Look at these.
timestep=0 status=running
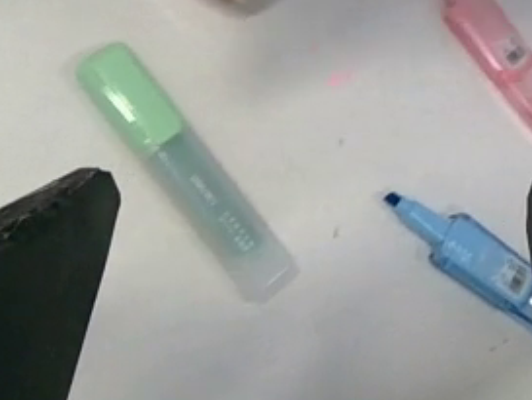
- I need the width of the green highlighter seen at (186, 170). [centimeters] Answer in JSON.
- {"estimate_cm": 2.3}
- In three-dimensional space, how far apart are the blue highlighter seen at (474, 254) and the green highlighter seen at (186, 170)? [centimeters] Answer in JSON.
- {"estimate_cm": 13.0}
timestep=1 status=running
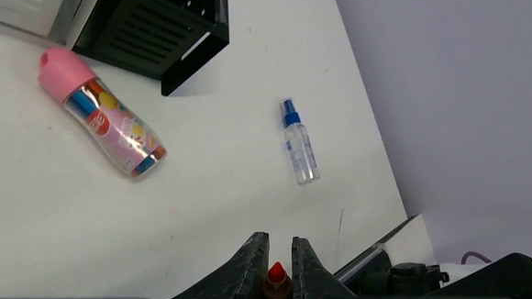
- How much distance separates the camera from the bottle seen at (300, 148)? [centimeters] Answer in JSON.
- {"estimate_cm": 54.6}
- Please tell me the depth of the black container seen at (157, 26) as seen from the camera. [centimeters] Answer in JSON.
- {"estimate_cm": 31.5}
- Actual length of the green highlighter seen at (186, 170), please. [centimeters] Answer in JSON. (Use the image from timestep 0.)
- {"estimate_cm": 11.8}
